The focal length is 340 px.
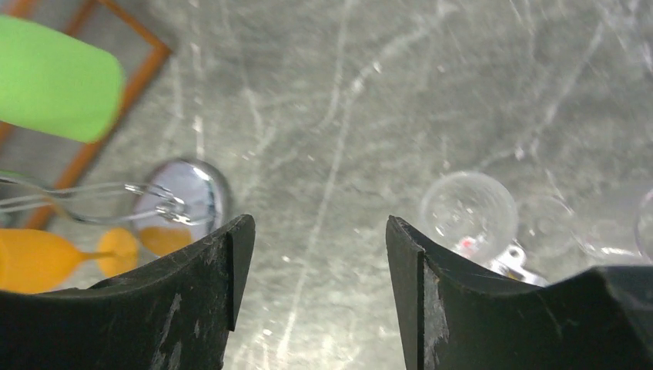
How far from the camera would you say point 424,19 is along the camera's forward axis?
41.1 cm

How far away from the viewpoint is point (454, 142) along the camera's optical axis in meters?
0.387

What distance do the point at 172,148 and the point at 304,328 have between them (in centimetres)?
31.0

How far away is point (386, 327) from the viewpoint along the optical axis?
0.383 m

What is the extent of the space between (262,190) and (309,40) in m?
0.210

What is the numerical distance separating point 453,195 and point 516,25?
0.690 feet

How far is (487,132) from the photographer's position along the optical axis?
379 mm

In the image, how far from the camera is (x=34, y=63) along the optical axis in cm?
23.3

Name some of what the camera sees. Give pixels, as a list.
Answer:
- clear wine glass (469, 212)

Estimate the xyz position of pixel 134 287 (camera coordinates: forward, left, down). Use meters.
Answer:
(0.071, 0.042, 0.022)

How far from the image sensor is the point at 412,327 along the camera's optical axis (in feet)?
0.334

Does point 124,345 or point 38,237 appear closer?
point 124,345

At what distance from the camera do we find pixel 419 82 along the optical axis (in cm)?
40.4

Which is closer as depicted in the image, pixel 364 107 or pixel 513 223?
pixel 513 223

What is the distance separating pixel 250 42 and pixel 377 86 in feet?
0.640

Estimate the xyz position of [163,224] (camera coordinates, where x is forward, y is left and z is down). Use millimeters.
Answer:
(450, 229, 56)

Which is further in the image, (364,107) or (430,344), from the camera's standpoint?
(364,107)

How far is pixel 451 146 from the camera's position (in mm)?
387
